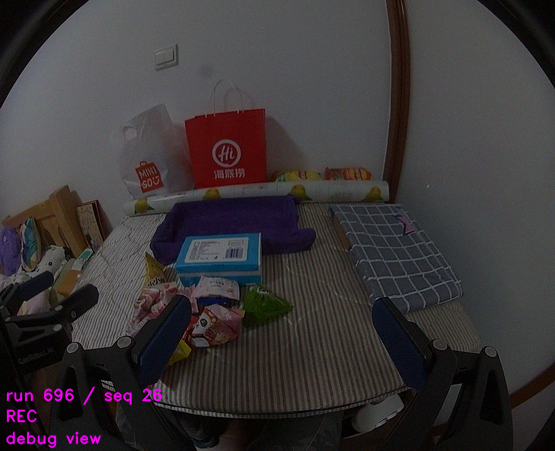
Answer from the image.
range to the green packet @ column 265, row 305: 29.5 centimetres
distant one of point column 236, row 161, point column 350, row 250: point column 236, row 161
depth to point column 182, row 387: 22.0 centimetres
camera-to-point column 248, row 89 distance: 56.3 centimetres
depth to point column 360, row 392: 22.0 centimetres
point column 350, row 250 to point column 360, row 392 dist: 29.3 centimetres
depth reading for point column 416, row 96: 49.4 centimetres
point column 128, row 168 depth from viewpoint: 53.4 centimetres
